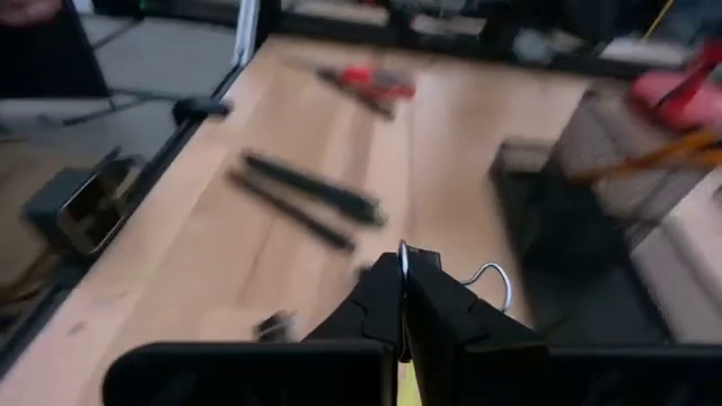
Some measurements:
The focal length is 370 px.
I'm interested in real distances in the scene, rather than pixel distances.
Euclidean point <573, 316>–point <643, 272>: 8.8 cm
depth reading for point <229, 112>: 39.7 cm
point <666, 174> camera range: 24.5 cm
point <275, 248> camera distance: 27.9 cm
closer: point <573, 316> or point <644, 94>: point <573, 316>
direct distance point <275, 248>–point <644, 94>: 51.5 cm
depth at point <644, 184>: 25.7 cm
